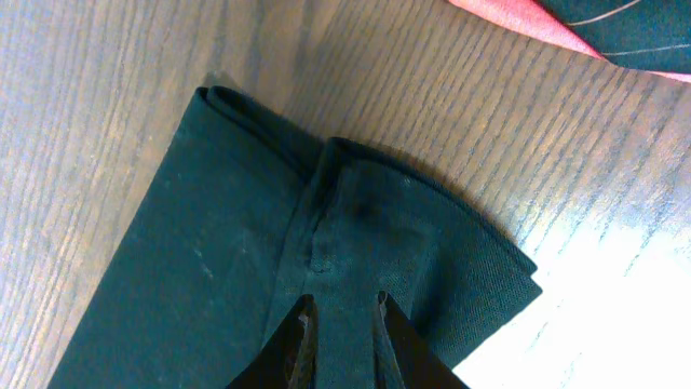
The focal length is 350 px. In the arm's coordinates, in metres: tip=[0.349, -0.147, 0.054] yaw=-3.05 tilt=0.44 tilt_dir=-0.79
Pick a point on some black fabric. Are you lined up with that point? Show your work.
Black fabric: at (637, 31)
Spot straight below the gripper: (382, 261)
Offset right in the image ≈ 0.082 m
Offset up in the image ≈ 0.084 m
Image right, in the arm's axes = (cos(yaw), sin(yaw)) = (cos(-3.05), sin(-3.05)) = (-0.996, -0.091)
Image up, in the arm's axes = (-sin(yaw), cos(yaw)) = (0.091, -0.996)
Move = offset right × image right + offset up × image up = 0.082 × (-0.996, -0.091) + 0.084 × (0.091, -0.996) = (-0.074, -0.091) m
Goal = tip + move = (0.349, -0.147) + (-0.074, -0.091) = (0.275, -0.238) m
Distance to move = √((-0.074)² + (-0.091)²) = 0.117 m
Lined up (within 0.02 m)? 0.117 ≥ 0.02, so no
